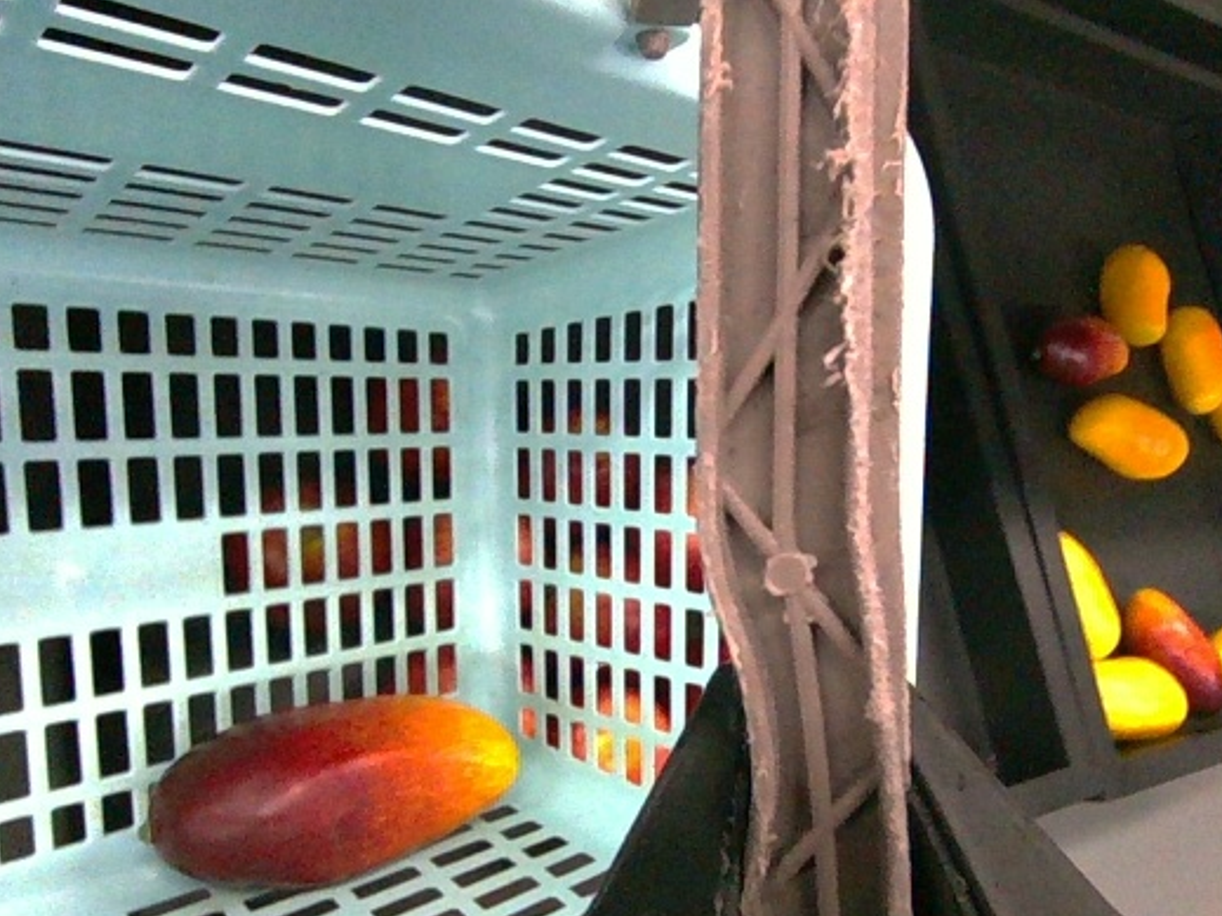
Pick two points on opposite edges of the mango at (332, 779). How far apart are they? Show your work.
True size ≈ 5.8 cm
Edge pixels: (322, 704), (346, 879)
Apparent size = √((346 - 322)² + (879 - 704)²) = 177 px
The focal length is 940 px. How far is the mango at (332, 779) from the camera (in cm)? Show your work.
Distance = focal length × true size / apparent size = 940 × 5.8 / 177 = 30.8 cm
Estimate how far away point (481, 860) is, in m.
0.32
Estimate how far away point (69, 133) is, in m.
0.20
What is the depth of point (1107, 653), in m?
0.72
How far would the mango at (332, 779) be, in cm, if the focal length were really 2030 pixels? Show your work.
Distance = focal length × true size / apparent size = 2030 × 5.8 / 177 = 66.5 cm
